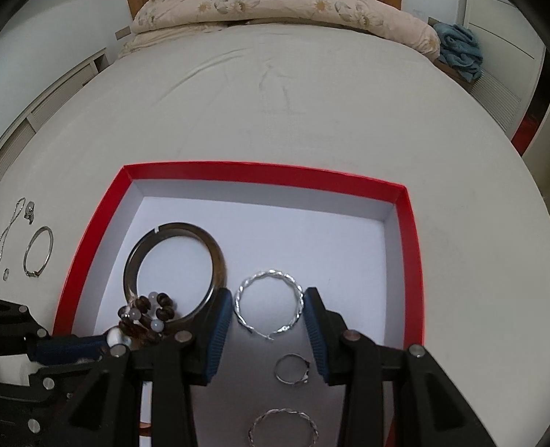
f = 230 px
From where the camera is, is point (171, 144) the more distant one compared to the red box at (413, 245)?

Yes.

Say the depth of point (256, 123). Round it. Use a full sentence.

Seen from the camera, point (256, 123) lies at a depth of 23 cm.

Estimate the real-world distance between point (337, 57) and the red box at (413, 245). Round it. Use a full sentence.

As the crow flies, point (337, 57) to the red box at (413, 245) is 49 cm.

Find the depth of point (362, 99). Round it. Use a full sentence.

Along the camera's viewing axis, point (362, 99) is 26 cm out.

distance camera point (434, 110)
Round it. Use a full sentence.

From the viewpoint of this photo, point (434, 110) is 27 cm away.

